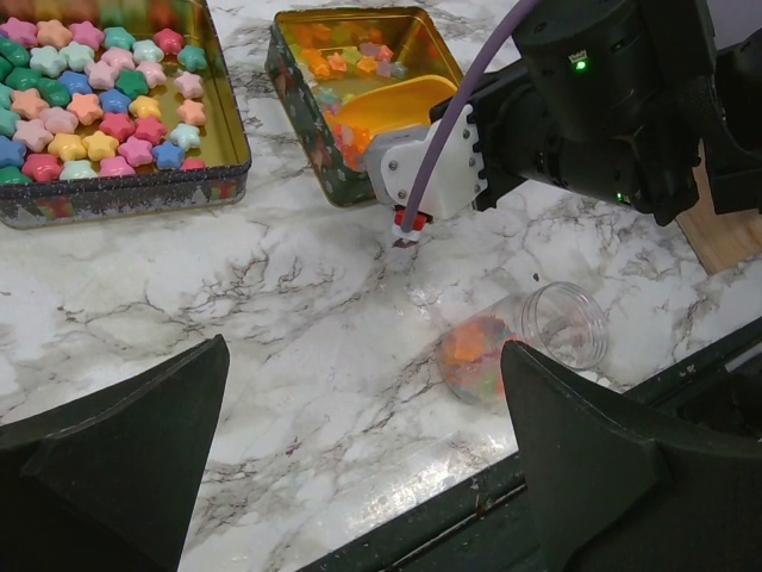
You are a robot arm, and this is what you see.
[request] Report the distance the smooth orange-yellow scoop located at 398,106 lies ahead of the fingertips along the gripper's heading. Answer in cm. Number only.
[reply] 31.1
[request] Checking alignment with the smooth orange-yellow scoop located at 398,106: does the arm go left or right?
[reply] right
